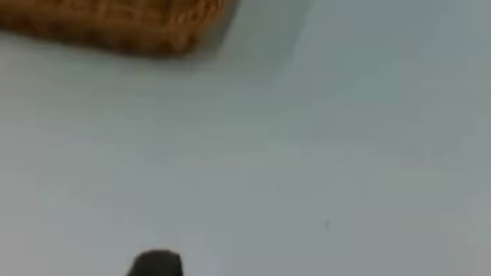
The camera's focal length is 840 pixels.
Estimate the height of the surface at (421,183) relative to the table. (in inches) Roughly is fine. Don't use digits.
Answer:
zero inches
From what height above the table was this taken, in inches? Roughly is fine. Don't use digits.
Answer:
sixteen inches
